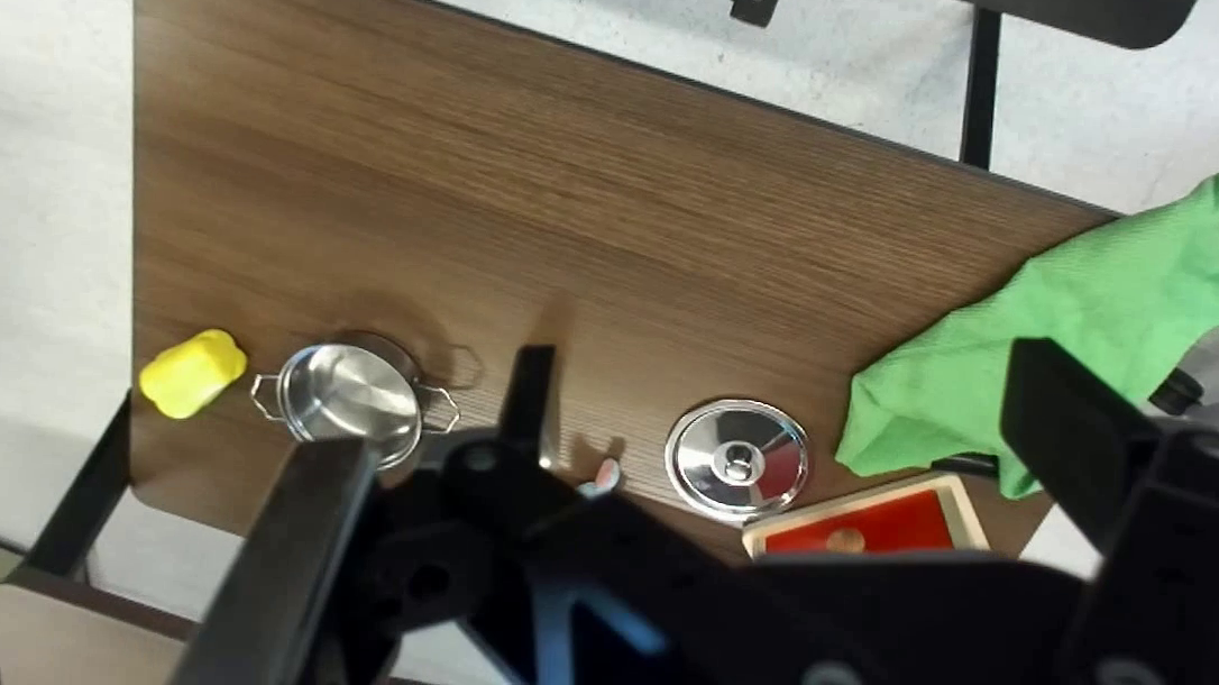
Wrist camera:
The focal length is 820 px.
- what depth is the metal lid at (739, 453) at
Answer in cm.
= 55.0
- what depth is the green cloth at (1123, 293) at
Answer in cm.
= 45.3
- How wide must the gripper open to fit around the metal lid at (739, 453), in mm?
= 95
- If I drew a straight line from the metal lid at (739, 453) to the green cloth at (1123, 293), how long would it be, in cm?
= 24.7
